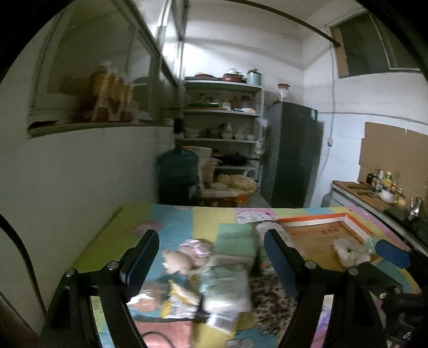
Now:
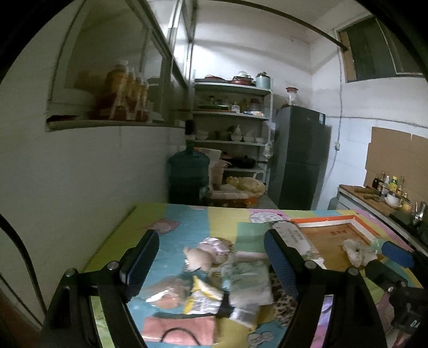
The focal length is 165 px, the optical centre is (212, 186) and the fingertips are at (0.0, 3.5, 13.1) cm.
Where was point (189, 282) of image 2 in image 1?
[167, 286]
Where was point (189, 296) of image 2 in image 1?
[166, 300]
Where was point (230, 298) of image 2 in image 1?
[206, 304]
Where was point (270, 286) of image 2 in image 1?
[249, 292]
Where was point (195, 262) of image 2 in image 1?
[174, 265]
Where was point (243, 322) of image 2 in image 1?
[221, 328]
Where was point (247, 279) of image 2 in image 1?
[224, 285]
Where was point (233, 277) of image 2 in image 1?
[210, 281]
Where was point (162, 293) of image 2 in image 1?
[139, 297]
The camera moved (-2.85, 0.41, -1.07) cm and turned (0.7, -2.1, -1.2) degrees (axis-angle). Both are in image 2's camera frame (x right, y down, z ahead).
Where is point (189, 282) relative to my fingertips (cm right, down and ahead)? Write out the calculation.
Same point in image 1: (167, 286)
Lens distortion: too large to triangulate
Depth ~ 21.1 cm
Right of the camera ~ -3.4 cm
Down from the camera ~ 14.1 cm
From the fingertips = (right, down, depth) - fingertips = (-3.4, 14.1, 21.1) - (0.0, 3.5, 13.1) = (-3.4, 10.6, 8.0) cm
Between the fingers? no
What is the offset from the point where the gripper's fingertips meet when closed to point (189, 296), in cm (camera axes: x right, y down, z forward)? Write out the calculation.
Same point in image 1: (166, 300)
Lens distortion: too large to triangulate
Depth ~ 19.7 cm
Right of the camera ~ -3.4 cm
Down from the camera ~ 15.7 cm
From the fingertips = (right, down, depth) - fingertips = (-3.4, 15.7, 19.7) - (0.0, 3.5, 13.1) = (-3.4, 12.2, 6.6) cm
Between the fingers? no
